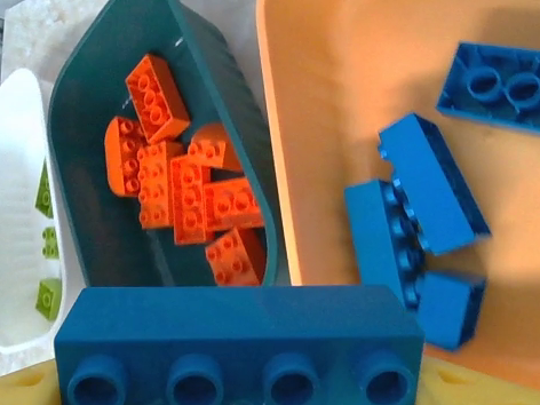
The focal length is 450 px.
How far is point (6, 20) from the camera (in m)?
0.581
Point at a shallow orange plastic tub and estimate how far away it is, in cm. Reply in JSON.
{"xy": [364, 14], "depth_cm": 24.9}
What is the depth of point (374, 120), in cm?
24.8
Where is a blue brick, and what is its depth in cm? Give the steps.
Position in the image: (275, 382)
Edge pixels: (60, 383), (417, 383)
Span in the image = 417 - 60 = 357 px
True span: about 6.0 cm
Depth = focal length * true span / span in the image = 450 * 6.0 / 357 = 7.6 cm
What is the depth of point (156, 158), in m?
0.342
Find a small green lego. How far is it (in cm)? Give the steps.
Position in the image: (48, 291)
Edge pixels: (45, 317), (52, 278)
Span in the image = sqrt((52 - 45)^2 + (317 - 278)^2) = 40 px
True span: about 3.9 cm
Depth = focal length * true span / span in the image = 450 * 3.9 / 40 = 43.9 cm
